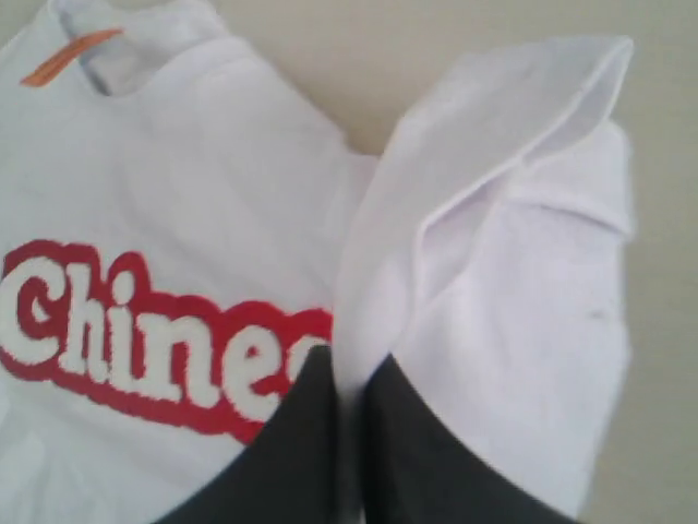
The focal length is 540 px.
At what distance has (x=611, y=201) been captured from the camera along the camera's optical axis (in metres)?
0.18

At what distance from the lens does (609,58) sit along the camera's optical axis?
0.18 metres

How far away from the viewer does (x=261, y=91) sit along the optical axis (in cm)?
25.3

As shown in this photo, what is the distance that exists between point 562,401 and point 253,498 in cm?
15.3

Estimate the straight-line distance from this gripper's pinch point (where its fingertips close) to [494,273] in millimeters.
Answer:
93

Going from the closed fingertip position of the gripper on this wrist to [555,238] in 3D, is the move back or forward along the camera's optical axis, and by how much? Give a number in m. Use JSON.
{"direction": "forward", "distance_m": 0.071}

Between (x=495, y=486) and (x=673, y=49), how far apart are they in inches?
6.59

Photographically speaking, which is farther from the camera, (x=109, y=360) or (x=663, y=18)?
(x=109, y=360)

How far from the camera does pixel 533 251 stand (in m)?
0.19

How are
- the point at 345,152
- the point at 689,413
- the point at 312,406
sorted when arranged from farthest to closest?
1. the point at 345,152
2. the point at 689,413
3. the point at 312,406

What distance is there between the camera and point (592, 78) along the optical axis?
186 millimetres

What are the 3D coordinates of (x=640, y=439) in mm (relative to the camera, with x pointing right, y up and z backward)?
(93, -64, -173)

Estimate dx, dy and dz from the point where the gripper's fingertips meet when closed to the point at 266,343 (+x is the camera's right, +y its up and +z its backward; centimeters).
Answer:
(-3.5, -1.4, -11.9)

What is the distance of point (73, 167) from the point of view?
29.9 centimetres

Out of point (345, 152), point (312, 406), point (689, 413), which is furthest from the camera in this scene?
point (345, 152)

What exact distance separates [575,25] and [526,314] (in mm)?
104

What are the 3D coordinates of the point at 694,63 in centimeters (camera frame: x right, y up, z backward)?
(11.0, 5.6, -17.2)

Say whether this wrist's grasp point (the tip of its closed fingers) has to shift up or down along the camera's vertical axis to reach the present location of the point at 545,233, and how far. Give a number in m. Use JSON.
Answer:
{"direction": "up", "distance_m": 0.034}

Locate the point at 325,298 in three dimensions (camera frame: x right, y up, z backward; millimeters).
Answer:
(-9, -25, -227)

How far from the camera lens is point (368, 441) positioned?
87 millimetres

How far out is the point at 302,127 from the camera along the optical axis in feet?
0.80

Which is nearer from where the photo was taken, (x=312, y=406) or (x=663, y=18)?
(x=312, y=406)

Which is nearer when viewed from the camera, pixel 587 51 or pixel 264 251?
pixel 587 51

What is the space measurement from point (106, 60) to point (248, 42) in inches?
3.58

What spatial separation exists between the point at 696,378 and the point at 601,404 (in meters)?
0.03

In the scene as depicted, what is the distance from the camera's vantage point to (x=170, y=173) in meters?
0.27

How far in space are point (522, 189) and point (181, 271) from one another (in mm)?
163
